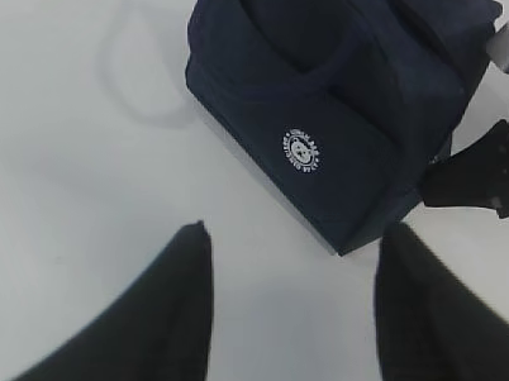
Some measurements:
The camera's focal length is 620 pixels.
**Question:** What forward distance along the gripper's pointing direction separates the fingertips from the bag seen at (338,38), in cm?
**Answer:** Along the gripper's pointing direction, the bag seen at (338,38) lies ahead of the fingertips by 25.6 cm.

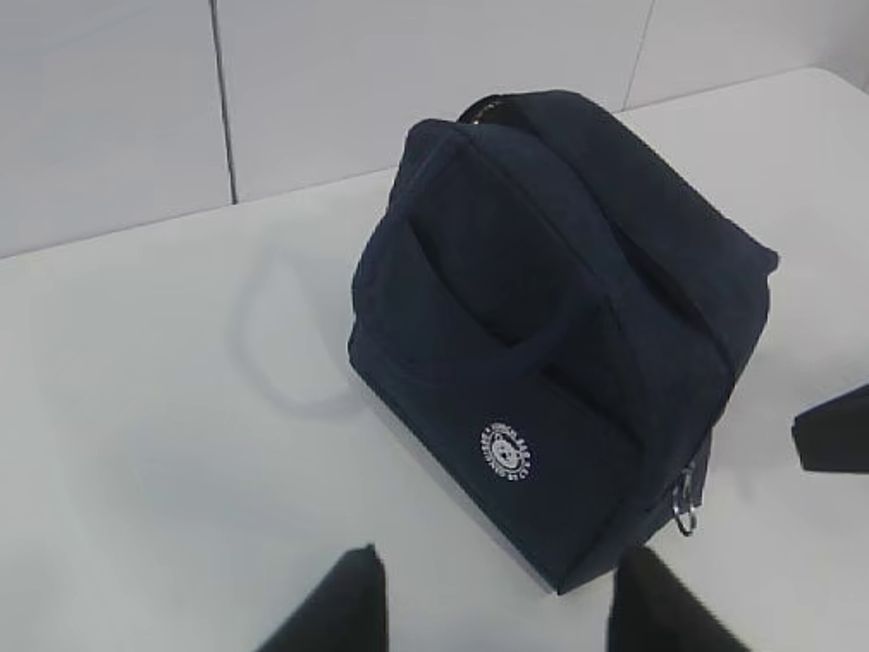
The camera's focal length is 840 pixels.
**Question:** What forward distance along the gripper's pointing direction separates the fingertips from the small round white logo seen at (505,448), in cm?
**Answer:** Along the gripper's pointing direction, the small round white logo seen at (505,448) lies ahead of the fingertips by 29.0 cm.

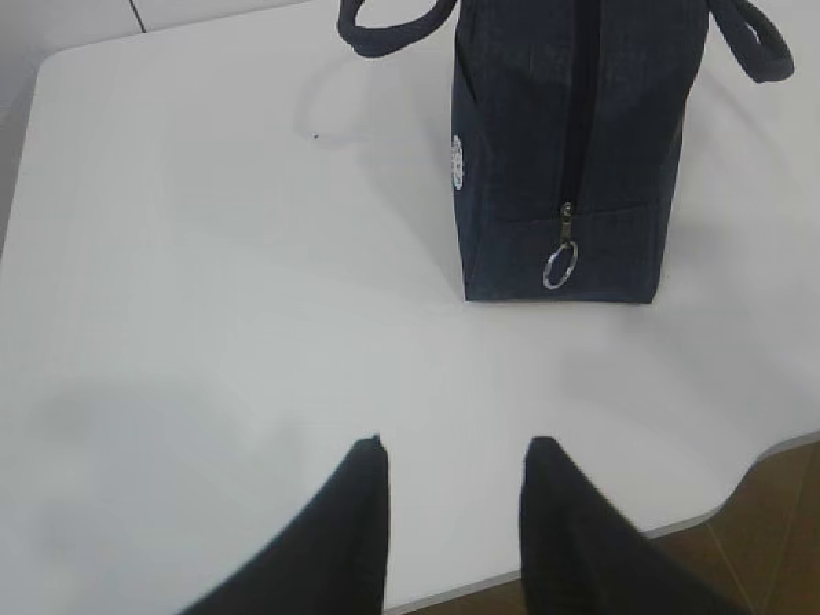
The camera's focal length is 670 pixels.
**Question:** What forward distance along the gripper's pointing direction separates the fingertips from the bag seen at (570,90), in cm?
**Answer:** Along the gripper's pointing direction, the bag seen at (570,90) lies ahead of the fingertips by 26.1 cm.

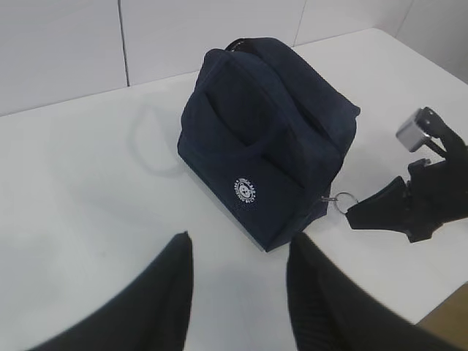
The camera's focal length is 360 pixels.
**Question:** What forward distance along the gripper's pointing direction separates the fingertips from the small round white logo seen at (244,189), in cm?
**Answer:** Along the gripper's pointing direction, the small round white logo seen at (244,189) lies ahead of the fingertips by 28.9 cm.

